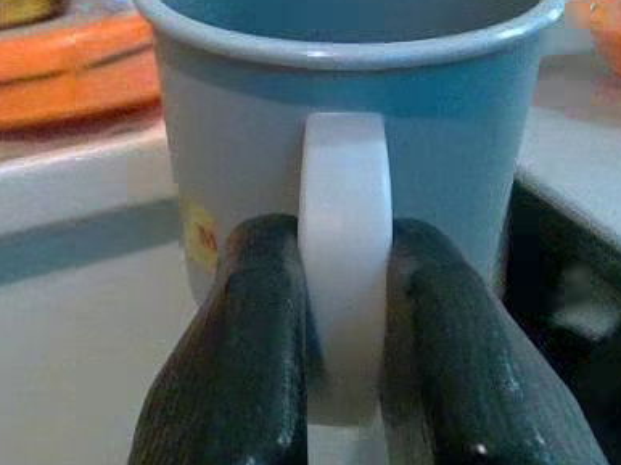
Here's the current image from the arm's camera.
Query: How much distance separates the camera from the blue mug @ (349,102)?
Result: Somewhere near 9.8 cm.
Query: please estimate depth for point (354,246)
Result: It's about 8.3 cm away.
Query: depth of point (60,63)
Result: About 46.5 cm.
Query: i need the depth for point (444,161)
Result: Looks like 11.3 cm.
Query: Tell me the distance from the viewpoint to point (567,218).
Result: I'd estimate 38.8 cm.
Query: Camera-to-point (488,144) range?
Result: Approximately 11.8 cm.
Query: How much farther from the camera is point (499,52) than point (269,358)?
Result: Depth difference is 3.9 cm.
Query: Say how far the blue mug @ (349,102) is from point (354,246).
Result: Roughly 2.6 cm in a straight line.
